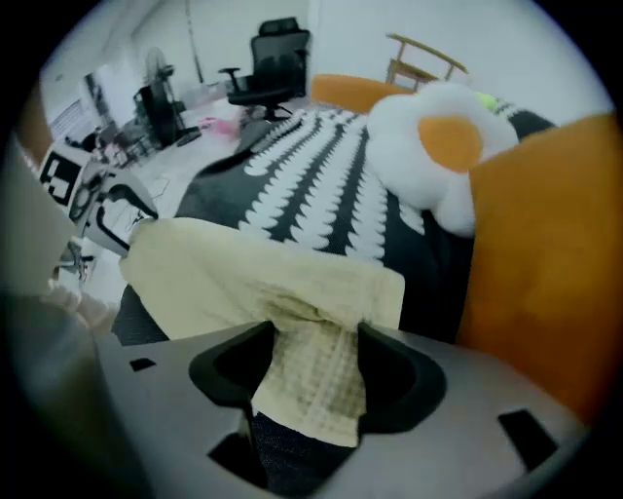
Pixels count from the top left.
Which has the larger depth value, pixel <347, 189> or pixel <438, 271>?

Pixel <347, 189>

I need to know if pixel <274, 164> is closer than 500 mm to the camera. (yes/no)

Yes

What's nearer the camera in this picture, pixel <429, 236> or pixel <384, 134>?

Pixel <429, 236>

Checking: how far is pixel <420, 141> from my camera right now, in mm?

170 mm

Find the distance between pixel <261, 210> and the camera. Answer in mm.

181 mm

